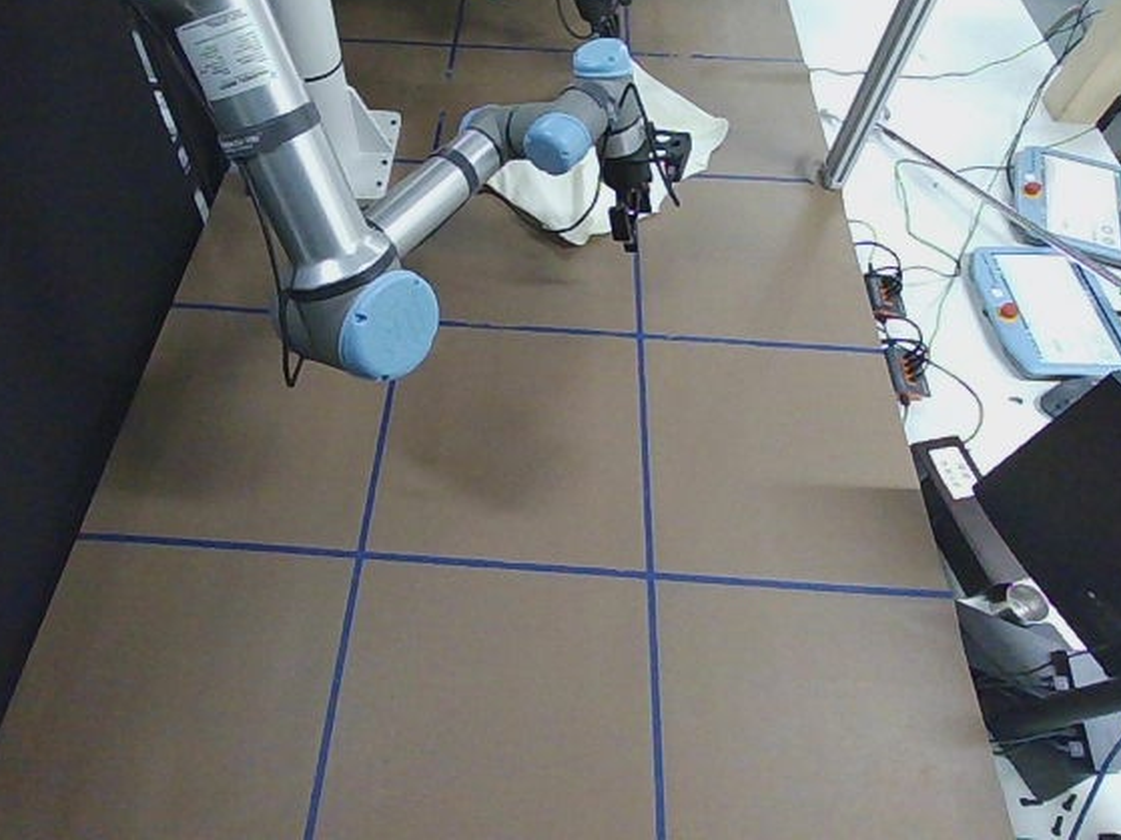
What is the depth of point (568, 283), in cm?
130.4
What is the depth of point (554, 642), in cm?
95.6
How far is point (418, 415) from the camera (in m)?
1.150
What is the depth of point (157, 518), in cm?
105.1
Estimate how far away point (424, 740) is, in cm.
89.1
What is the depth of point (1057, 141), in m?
1.672
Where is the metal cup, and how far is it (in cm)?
(1029, 602), 106.2 cm
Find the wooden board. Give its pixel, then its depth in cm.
(1107, 63), 160.0 cm
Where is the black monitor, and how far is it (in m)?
(1073, 496), 0.860 m
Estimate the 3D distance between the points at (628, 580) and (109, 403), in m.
0.844
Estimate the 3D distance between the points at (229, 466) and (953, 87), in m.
1.838
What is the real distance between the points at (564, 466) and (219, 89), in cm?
69.7
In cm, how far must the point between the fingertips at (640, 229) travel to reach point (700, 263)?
18.3
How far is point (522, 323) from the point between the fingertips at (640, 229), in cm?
24.9
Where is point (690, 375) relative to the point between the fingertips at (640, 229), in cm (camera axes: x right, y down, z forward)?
7.7, 23.8, -1.8
